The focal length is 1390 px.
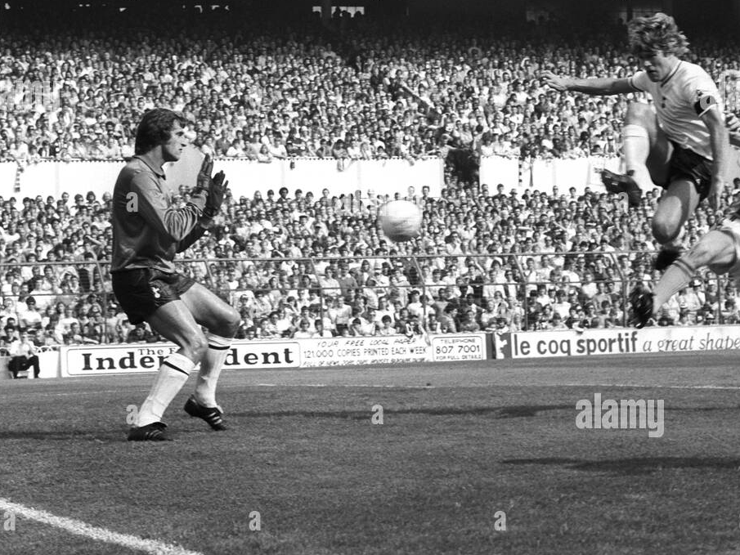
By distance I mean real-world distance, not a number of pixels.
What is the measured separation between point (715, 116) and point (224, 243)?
63.9ft

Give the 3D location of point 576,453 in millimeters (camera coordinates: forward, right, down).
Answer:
(8390, 1247, 1059)

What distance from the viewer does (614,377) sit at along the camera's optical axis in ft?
50.2

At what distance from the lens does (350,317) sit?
26.5m

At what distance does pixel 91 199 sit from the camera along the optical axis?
29.8 metres

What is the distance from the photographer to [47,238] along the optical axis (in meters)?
27.7

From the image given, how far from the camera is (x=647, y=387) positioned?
1308 centimetres

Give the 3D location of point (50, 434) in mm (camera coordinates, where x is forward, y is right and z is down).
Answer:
(10464, -2399, 1177)

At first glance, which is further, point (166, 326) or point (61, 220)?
point (61, 220)

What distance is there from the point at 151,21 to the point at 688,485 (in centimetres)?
3767

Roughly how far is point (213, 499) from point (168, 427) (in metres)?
3.36

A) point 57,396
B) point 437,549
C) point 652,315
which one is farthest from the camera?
point 57,396

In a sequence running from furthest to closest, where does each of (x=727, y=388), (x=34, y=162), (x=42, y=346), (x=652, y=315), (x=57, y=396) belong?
(x=34, y=162), (x=42, y=346), (x=57, y=396), (x=727, y=388), (x=652, y=315)

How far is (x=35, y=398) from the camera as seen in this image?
596 inches

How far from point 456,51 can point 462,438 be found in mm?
35290

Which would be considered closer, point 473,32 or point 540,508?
point 540,508

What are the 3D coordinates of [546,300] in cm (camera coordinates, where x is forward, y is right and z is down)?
(2756, 351, 45)

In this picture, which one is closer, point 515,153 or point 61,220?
point 61,220

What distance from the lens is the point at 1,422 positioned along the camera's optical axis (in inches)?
456

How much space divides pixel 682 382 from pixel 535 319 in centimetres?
1374

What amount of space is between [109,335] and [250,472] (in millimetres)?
17549

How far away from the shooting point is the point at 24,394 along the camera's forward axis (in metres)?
17.0

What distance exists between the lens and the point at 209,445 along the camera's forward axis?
936 centimetres
